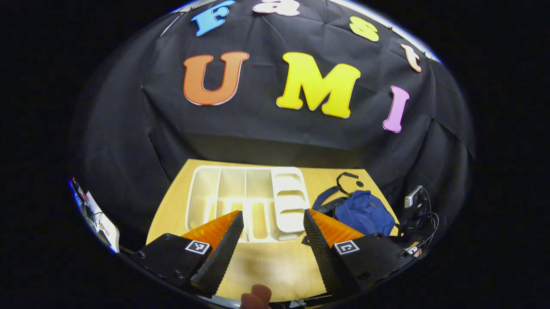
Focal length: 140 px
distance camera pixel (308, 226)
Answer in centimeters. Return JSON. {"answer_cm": 11.9}
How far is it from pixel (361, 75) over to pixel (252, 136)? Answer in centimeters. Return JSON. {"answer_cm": 60.9}
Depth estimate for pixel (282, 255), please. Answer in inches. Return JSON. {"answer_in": 12.5}
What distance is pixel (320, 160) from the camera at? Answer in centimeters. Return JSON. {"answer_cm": 71.0}
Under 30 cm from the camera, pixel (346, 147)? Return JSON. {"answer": false}
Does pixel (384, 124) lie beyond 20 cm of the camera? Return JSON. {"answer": true}
